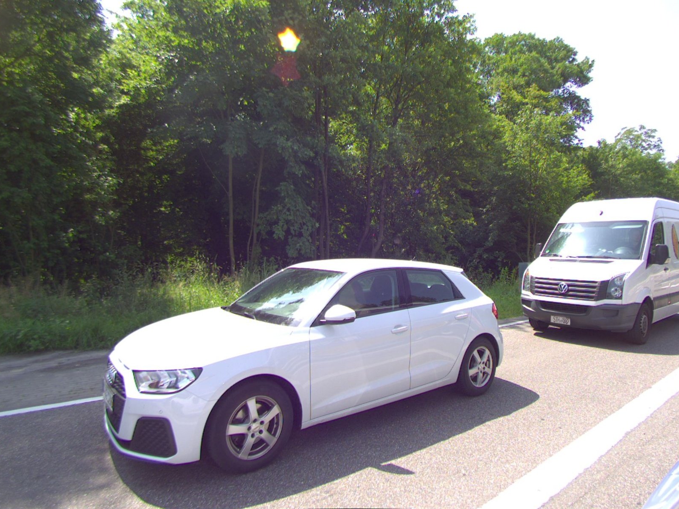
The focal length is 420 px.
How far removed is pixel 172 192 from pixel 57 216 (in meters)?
5.34

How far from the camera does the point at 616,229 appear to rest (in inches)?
349

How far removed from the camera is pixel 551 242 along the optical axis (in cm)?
847

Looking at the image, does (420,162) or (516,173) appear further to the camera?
(516,173)

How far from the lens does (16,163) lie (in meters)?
9.11

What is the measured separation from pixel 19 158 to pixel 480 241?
84.0ft

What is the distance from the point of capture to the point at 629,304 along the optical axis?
255 inches

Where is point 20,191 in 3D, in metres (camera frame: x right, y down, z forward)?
(-6.70, -1.27, 9.13)

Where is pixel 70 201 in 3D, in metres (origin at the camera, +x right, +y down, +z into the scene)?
(-7.55, -1.44, 12.16)

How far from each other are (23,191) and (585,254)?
12.2m

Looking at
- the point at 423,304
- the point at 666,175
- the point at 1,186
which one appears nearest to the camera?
the point at 423,304

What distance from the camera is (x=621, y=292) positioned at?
21.8 feet

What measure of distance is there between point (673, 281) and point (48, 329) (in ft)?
35.4

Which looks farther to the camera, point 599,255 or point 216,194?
point 216,194

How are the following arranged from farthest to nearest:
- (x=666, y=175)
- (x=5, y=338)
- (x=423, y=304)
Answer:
(x=666, y=175) > (x=5, y=338) > (x=423, y=304)

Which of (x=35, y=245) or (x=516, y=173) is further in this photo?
(x=516, y=173)

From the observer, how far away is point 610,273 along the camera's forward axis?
6634 mm

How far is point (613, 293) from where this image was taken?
663cm

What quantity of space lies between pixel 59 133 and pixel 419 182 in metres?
14.8

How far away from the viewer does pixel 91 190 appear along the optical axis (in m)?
12.9

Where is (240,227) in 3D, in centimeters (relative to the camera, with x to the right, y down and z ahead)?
(-530, -140, 2286)

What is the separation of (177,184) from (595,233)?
13.6 m

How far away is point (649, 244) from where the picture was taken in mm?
7063
